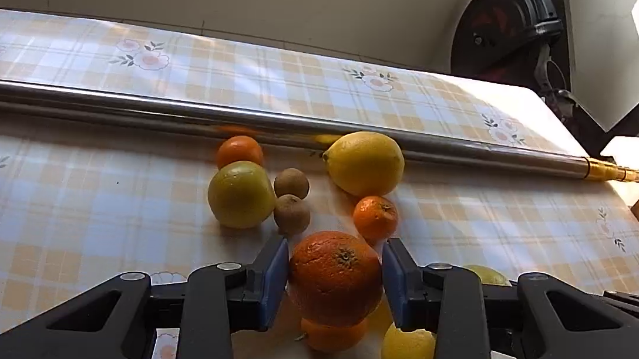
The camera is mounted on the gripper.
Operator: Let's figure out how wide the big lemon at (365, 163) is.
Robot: roughly 6.2 centimetres
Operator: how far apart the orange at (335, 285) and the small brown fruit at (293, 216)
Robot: roughly 19.2 centimetres
